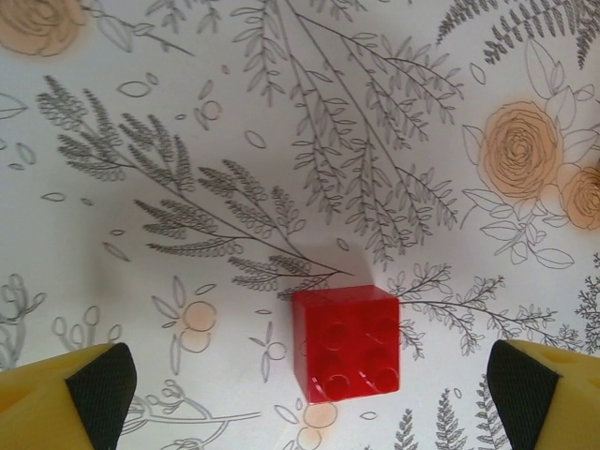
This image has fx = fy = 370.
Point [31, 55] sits 105 millimetres from the camera.
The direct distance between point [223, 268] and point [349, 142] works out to 62 millimetres.
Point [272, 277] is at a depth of 126 millimetres.
